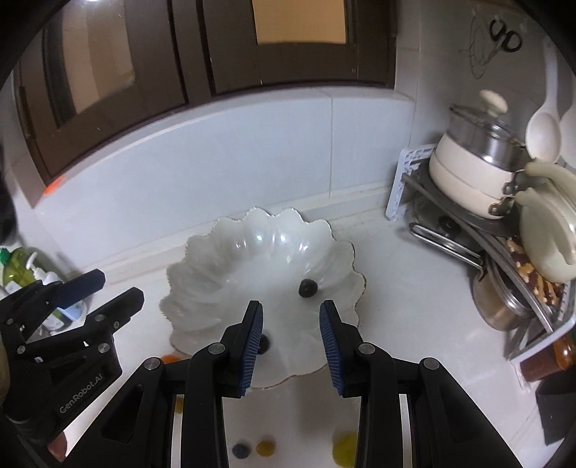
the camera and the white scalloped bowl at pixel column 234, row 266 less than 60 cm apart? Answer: Yep.
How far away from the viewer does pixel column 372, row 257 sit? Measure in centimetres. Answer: 38.1 cm, roughly.
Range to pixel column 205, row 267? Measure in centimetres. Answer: Somewhere near 35.1 cm.
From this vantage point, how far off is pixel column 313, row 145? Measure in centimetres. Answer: Roughly 33.5 cm.
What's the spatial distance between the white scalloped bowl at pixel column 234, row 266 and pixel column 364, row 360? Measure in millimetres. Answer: Roughly 331 mm.
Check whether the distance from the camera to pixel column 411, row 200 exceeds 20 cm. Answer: Yep.
